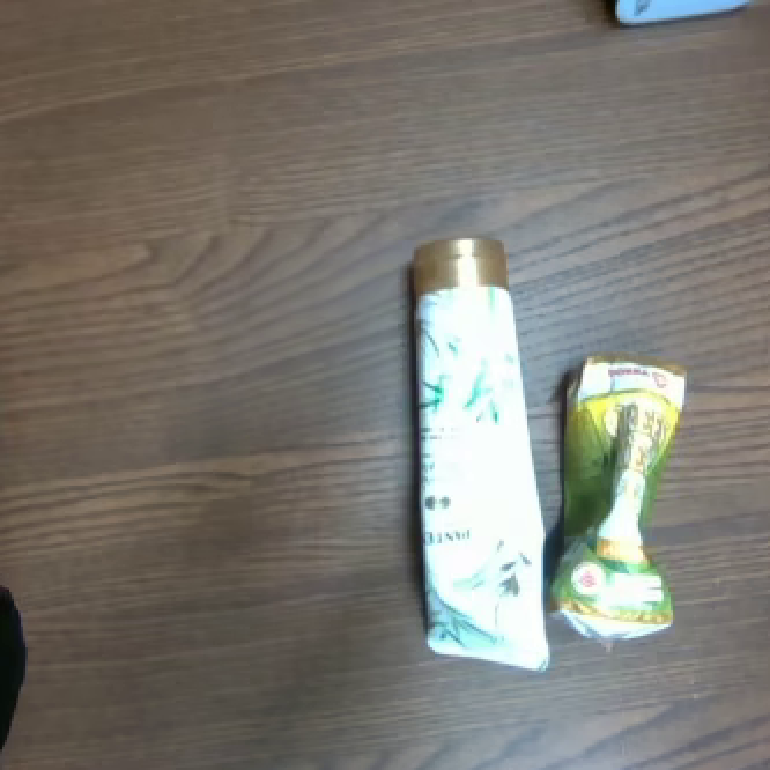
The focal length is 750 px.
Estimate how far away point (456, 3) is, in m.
0.44
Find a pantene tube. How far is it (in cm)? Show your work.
Position in the image: (477, 477)
Opposite edges: (471, 238), (487, 659)
Span in pixels = √((487 - 471)² + (659 - 238)²) = 421 px
True span ≈ 20.4 cm
Distance = focal length · true span / span in pixels = 750 · 20.4 / 421 = 36.3 cm
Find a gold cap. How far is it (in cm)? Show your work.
Position in the image: (456, 264)
Opposite edges: (412, 269), (504, 261)
Span in pixels = √((504 - 412)² + (269 - 261)²) = 92 px
True span ≈ 4.7 cm
Distance = focal length · true span / span in pixels = 750 · 4.7 / 92 = 38.3 cm
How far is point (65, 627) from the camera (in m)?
0.39
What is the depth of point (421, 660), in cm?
39.3
